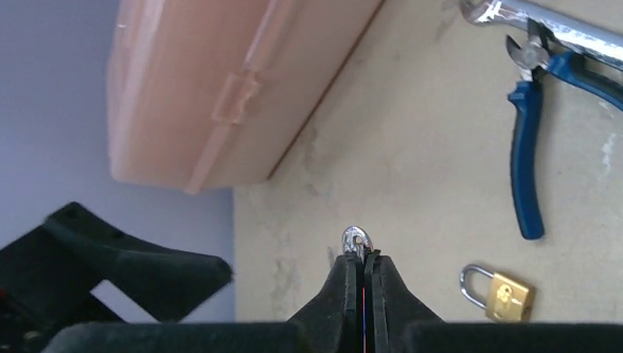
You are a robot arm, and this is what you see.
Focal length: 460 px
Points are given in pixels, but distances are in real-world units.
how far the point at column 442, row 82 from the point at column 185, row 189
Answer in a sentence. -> My estimate is 39.9 cm.
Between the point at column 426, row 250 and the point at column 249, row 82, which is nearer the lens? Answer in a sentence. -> The point at column 426, row 250 sits closer.
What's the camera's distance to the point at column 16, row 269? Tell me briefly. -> About 27.2 cm.
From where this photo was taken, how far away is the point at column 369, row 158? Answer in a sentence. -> It's about 49.2 cm away.
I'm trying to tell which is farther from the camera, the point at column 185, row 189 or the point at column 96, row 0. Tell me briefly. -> Probably the point at column 96, row 0.
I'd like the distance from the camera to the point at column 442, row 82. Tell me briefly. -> Somewhere near 39.7 cm.
